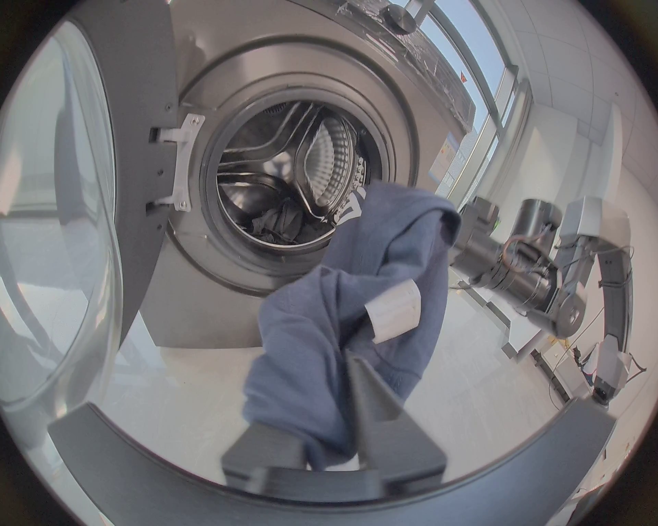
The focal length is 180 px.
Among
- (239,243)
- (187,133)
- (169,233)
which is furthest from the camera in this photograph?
(239,243)

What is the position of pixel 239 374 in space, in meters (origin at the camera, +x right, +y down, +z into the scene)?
(-0.240, 0.304, 0.394)

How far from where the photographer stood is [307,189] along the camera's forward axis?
55.4 centimetres

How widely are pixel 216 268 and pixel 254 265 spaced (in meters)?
0.069

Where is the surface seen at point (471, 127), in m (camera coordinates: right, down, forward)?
(0.326, -0.308, 0.274)

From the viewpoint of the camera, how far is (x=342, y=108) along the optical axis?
0.667 feet

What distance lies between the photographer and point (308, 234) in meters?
0.486

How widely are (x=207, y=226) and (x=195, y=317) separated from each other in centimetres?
22.3

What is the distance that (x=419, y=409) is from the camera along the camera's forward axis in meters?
0.480

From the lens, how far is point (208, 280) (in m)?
0.285

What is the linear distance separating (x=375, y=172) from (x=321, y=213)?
0.344m

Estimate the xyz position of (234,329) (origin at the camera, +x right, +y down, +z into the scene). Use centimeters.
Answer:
(-23.2, 16.7, 39.1)

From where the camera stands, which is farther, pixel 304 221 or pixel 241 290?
pixel 304 221

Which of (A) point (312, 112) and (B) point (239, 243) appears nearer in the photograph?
(B) point (239, 243)

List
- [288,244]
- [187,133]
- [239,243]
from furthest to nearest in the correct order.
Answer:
[288,244] → [239,243] → [187,133]

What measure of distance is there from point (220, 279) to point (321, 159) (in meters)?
0.463

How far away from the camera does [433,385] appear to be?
593mm

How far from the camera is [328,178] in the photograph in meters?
0.574

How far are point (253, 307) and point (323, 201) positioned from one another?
43.0 cm

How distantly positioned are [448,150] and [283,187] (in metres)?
0.457

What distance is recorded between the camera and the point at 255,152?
421 mm

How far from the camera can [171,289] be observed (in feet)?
0.850

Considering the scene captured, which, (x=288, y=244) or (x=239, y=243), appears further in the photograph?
(x=288, y=244)
